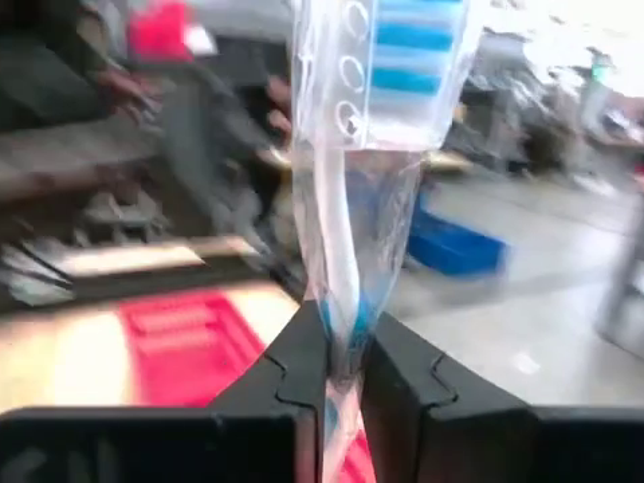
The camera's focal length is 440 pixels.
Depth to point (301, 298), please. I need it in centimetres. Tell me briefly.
Point (301, 298) sits 58.5 centimetres from the camera.

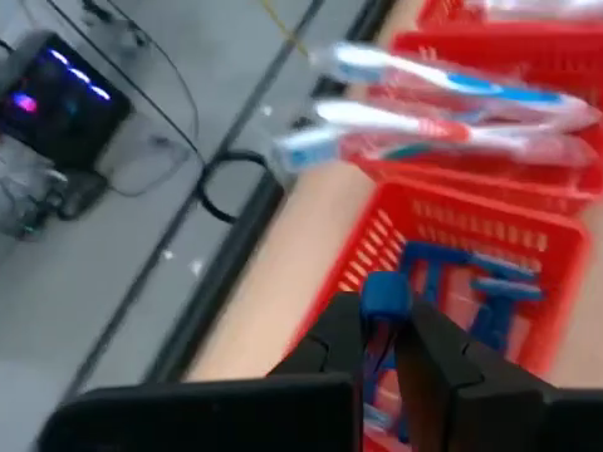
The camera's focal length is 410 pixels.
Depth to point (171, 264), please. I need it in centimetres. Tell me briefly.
Point (171, 264) sits 160.3 centimetres from the camera.

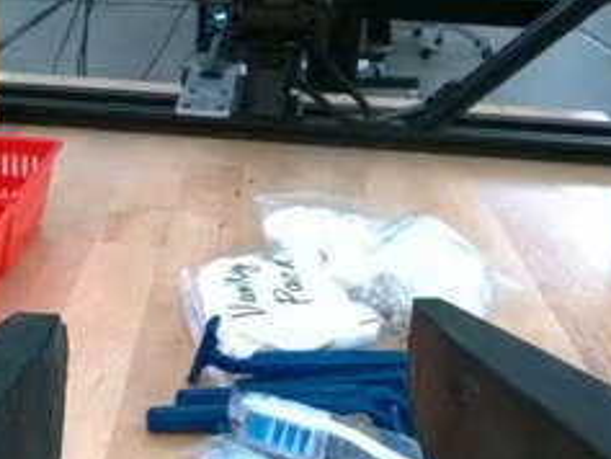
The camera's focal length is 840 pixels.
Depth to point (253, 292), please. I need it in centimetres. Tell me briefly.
Point (253, 292) sits 44.5 centimetres from the camera.

